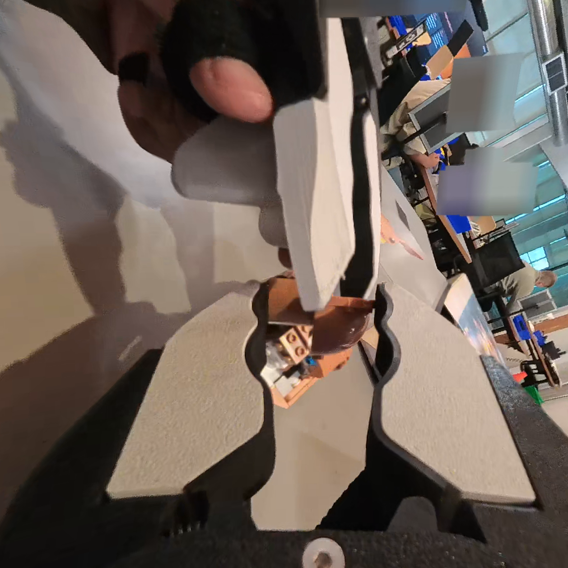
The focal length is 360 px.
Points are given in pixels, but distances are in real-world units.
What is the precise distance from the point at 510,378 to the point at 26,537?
0.097m

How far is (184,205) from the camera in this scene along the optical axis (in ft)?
0.780

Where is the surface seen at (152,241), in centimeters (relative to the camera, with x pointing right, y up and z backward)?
(-6.9, 2.2, -20.6)

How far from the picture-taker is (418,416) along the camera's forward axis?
72mm

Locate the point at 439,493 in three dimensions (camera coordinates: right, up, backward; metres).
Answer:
(0.027, -0.037, -0.059)

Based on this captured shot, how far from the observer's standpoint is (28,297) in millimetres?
148

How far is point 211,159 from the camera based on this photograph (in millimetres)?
122

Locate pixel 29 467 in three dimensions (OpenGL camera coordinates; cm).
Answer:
(-8.2, -6.1, -12.5)

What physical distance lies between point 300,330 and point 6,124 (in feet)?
0.502

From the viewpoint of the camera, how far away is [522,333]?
3823 millimetres

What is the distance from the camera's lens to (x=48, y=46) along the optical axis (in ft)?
0.687

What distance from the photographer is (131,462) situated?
6.7 centimetres

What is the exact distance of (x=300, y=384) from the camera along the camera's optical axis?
0.203m

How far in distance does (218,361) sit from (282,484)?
5.80 inches

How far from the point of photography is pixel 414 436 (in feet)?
0.222

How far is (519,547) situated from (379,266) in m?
0.241
